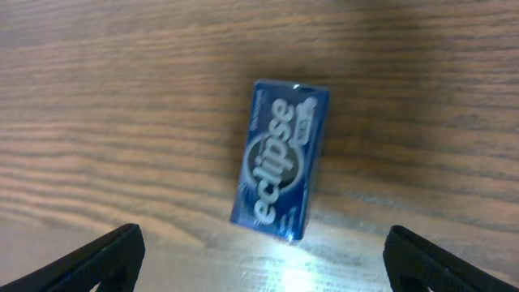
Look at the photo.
[request] Looking at the image, how far left or right of the fingertips is the blue packet @ <289, 112>? Report lengths in inches. Leave out the unit. Positive means right.
[reply] 0.6
[request] On the wrist camera, does the arm need to shift up or down to be pointed dead at the blue packet @ <289, 112>?
[reply] up
[request] how far till the fingertips are even with the blue packet @ <289, 112>
Report lengths in inches. Leave out the unit.
[reply] 2.1
